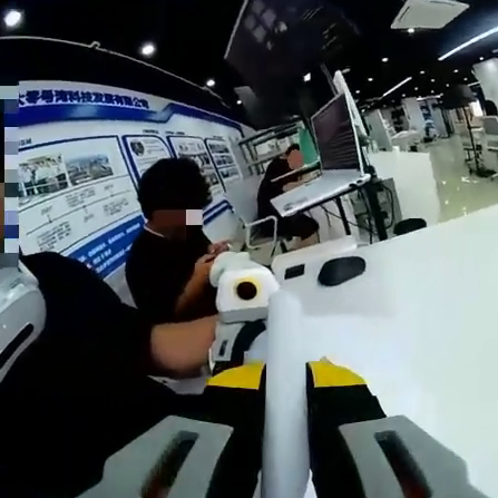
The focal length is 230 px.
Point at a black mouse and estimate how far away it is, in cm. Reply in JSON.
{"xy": [342, 269], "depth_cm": 46.7}
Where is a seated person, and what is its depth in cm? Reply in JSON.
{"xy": [177, 247], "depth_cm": 75.8}
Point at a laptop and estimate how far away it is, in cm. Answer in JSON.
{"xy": [330, 155], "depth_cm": 75.3}
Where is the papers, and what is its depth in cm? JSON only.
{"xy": [285, 431], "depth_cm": 7.2}
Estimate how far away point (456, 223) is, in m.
0.46
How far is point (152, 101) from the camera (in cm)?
197.2
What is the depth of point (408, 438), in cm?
4.6
